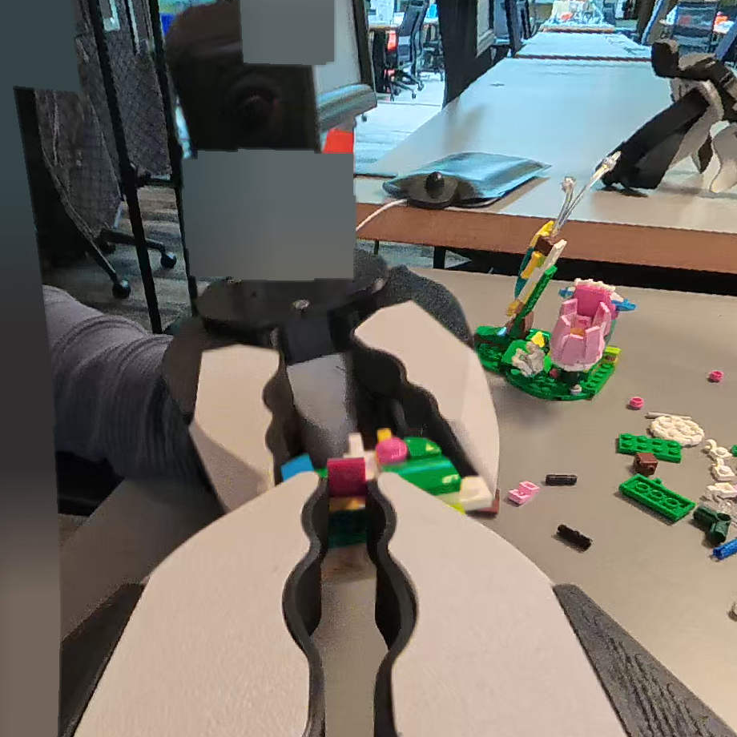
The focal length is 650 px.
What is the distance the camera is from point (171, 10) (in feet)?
15.750

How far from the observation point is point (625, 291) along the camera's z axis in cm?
59.3

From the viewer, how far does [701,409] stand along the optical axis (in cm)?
40.7

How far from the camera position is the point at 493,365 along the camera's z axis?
44.6 cm

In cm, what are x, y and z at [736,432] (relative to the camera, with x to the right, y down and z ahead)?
(21.3, 4.3, 38.1)

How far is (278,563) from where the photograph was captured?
0.093 m

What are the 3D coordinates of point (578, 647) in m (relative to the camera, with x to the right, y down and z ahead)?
(0.027, 0.036, 0.078)

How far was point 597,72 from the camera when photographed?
1.962 metres

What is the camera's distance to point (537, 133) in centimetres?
103.2

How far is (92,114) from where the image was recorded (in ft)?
7.766

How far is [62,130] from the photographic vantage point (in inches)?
91.18

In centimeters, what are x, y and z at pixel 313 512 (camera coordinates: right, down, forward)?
(-1.0, 2.6, 10.7)
